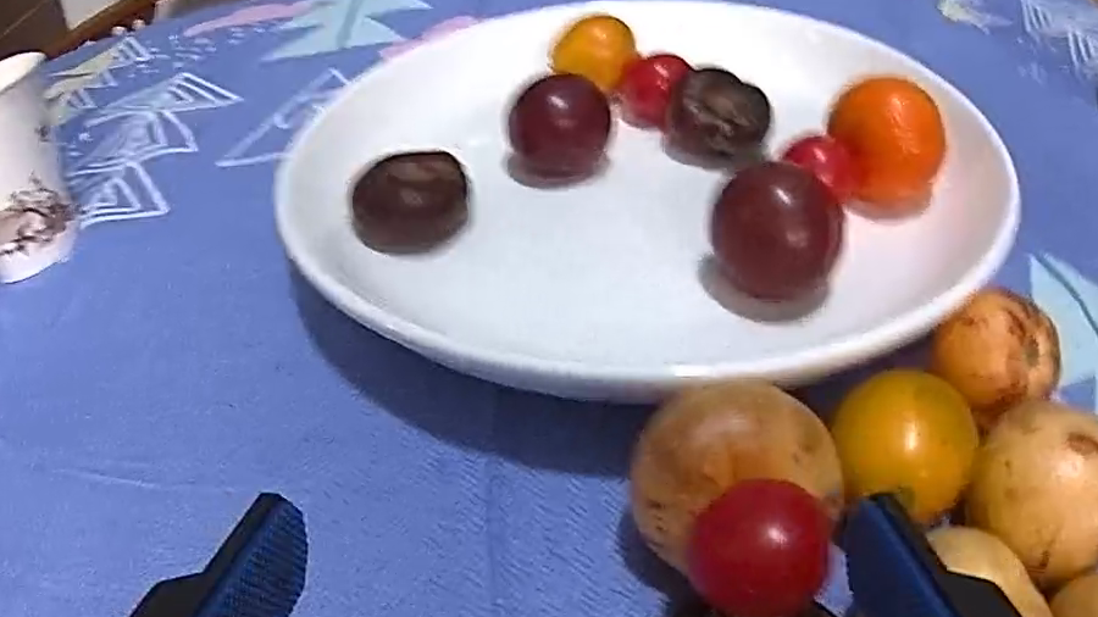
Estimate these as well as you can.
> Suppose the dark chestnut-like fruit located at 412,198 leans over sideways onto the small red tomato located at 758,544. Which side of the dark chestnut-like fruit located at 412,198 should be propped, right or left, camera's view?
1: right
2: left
1
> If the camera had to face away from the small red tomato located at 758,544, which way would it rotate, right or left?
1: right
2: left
2
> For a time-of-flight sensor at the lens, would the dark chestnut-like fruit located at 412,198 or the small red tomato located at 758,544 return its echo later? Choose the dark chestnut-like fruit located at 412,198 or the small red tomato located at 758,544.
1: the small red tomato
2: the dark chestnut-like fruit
2
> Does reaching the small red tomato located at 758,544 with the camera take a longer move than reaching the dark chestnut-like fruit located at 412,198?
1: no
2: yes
1
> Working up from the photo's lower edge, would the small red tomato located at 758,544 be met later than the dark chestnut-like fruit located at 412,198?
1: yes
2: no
2
